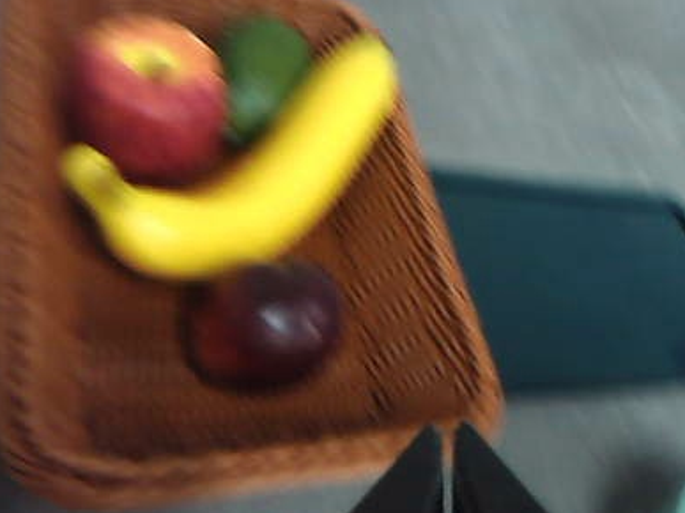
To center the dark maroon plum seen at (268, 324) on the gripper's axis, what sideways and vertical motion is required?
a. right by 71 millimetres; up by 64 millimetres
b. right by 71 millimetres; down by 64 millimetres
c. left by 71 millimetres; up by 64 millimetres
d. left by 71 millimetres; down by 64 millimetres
d
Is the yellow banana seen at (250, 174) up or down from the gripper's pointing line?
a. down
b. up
a
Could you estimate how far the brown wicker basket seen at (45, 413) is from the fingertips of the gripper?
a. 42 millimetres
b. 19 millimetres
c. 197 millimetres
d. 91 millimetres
c
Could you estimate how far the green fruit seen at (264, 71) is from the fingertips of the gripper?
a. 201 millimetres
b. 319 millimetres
b
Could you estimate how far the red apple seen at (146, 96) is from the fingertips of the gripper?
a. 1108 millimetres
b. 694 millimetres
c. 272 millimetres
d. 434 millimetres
c
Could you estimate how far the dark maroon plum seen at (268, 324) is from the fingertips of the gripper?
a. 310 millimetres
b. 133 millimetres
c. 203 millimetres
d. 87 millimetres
c
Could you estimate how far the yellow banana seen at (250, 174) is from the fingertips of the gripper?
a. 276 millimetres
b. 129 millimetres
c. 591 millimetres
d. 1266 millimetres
a
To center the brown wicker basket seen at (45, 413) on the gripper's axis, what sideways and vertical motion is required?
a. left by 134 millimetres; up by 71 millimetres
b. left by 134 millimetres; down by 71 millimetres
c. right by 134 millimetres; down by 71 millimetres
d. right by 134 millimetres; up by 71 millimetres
b
